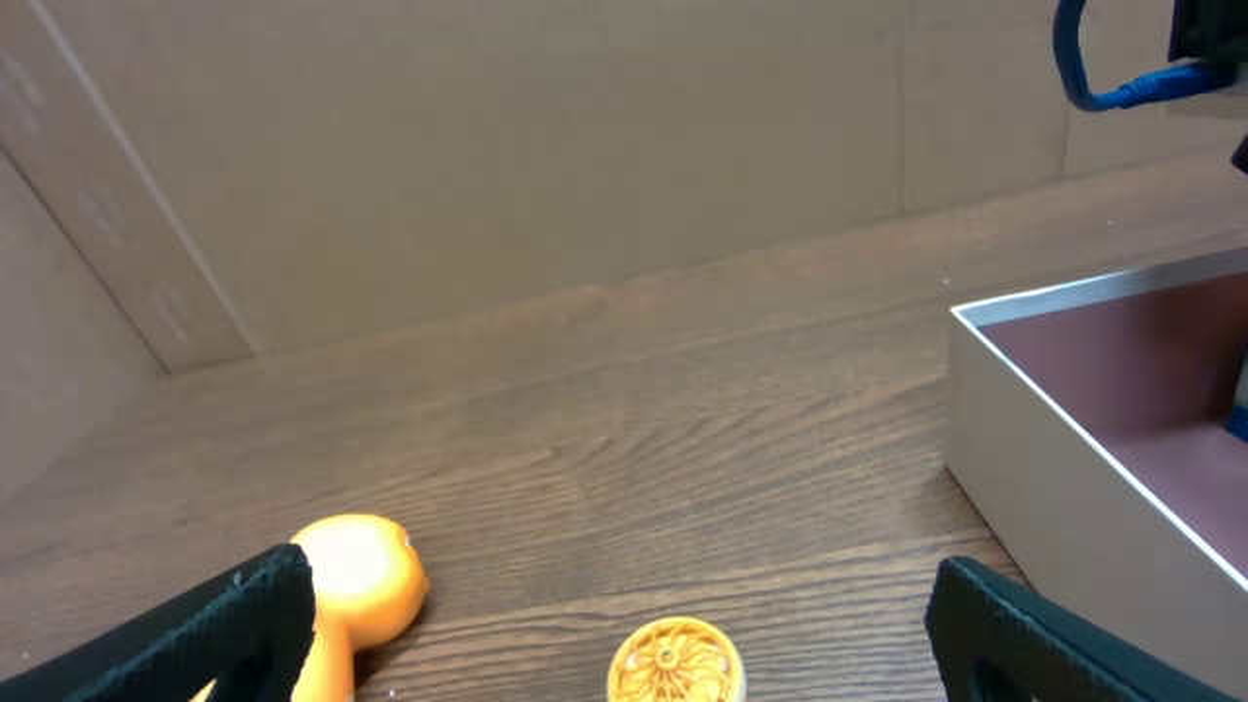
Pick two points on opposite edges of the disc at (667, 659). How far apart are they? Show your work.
Physical size ≈ 4.8 cm
Edges: (613, 659), (740, 659)
Apparent size = 740 - 613 = 127 px
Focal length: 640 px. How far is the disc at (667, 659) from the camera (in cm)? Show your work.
Distance = focal length * physical size / apparent size = 640 * 4.8 / 127 = 24.2 cm
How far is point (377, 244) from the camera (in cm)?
59.1
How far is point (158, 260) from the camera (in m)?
0.599
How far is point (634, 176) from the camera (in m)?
0.564
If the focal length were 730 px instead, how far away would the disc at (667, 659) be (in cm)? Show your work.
Distance = focal length * physical size / apparent size = 730 * 4.8 / 127 = 27.6 cm
